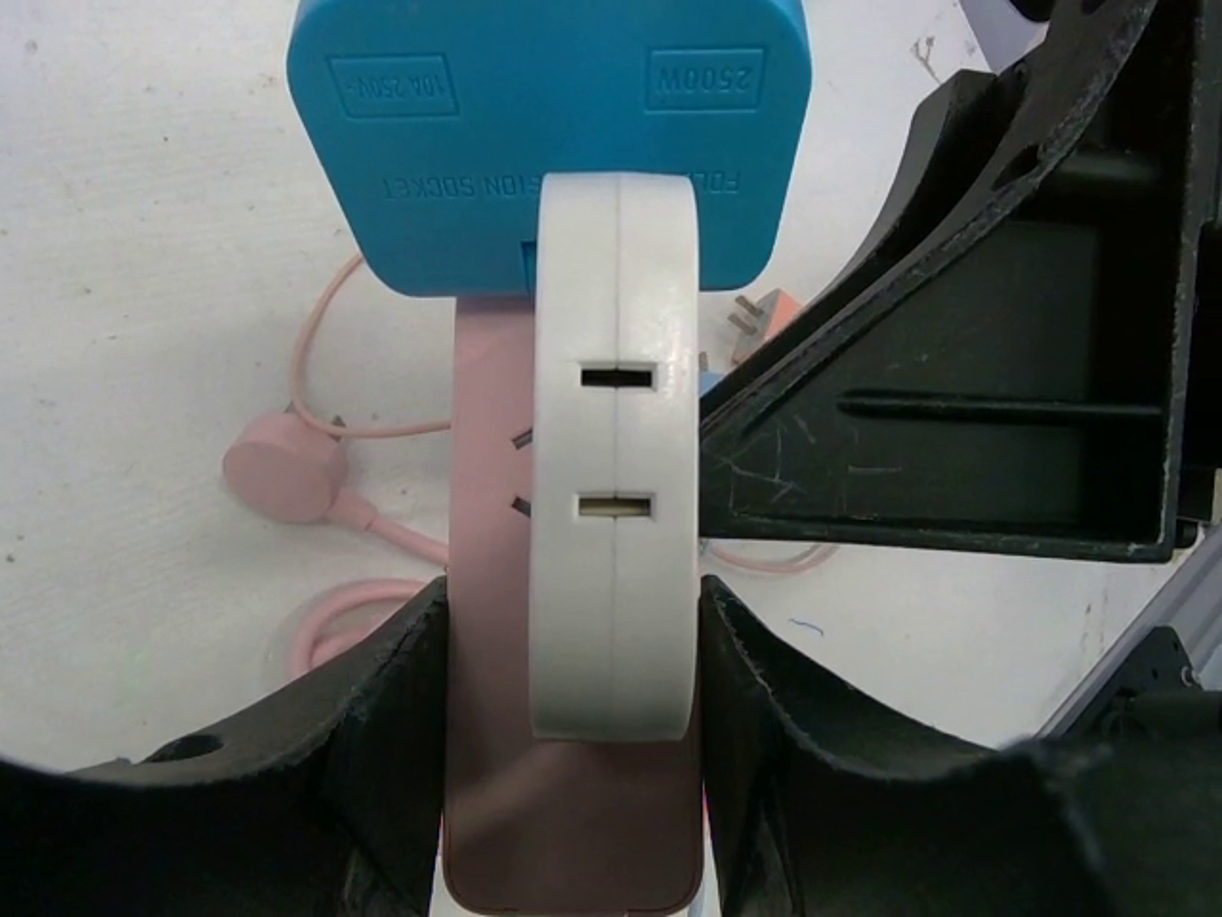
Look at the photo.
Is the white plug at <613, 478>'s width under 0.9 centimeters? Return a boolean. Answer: False
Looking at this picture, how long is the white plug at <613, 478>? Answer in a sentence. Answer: The length of the white plug at <613, 478> is about 7.7 centimeters.
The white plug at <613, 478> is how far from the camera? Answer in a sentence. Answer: Looking through the camera, the white plug at <613, 478> is about 9.7 centimeters away.
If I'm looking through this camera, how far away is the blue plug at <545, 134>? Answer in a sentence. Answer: The blue plug at <545, 134> appears at a camera distance of 9.9 centimeters.
